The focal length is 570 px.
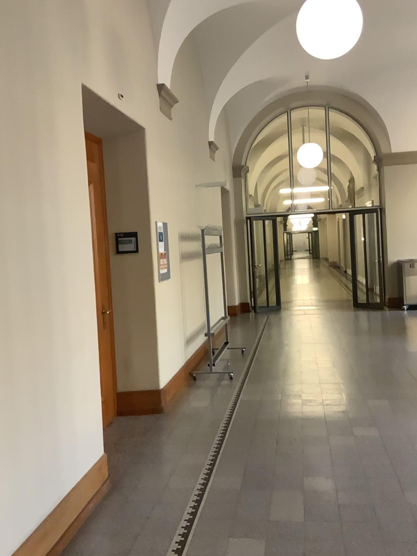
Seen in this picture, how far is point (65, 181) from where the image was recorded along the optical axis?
3.35 m

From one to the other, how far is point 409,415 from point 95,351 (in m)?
2.70

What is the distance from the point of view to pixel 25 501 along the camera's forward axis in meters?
2.75

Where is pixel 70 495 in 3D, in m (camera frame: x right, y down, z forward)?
(-0.78, 1.22, 3.24)

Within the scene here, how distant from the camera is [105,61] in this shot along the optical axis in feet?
13.9

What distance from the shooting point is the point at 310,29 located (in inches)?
161

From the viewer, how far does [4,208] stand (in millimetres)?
2623

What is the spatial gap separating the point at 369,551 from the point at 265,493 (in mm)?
828

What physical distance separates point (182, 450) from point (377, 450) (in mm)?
1433

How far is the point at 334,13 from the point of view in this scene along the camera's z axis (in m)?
4.01

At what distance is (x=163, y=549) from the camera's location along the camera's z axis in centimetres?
298

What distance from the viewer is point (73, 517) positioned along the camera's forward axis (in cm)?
321

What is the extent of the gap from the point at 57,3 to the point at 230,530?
320 cm

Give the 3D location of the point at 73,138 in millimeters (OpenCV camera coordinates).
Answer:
(-840, -865, 3502)

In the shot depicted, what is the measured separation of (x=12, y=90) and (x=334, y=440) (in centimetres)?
331

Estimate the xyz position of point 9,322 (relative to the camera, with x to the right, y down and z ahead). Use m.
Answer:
(-0.92, 0.21, 2.64)

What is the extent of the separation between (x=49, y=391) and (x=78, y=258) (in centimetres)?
85

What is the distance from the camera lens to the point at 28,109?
292 cm
